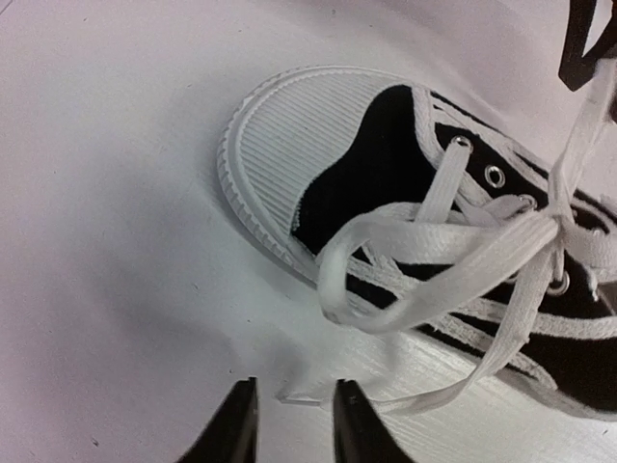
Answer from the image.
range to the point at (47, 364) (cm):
13.6
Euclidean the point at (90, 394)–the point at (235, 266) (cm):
10.9
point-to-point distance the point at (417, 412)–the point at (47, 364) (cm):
19.8
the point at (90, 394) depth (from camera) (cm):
13.3
